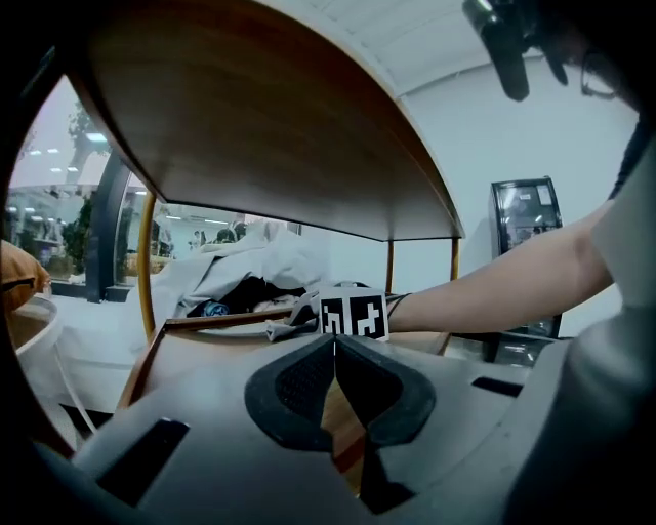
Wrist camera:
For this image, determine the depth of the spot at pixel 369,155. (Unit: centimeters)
That's 10 centimeters.
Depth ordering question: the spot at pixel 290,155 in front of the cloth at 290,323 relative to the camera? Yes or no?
yes
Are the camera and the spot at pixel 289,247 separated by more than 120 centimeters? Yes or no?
no
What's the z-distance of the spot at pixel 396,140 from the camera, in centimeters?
Around 8 centimeters.
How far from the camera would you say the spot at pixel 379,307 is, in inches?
I'd estimate 7 inches.
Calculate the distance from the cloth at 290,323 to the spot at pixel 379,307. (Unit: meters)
Roughly 0.18 meters in a straight line.
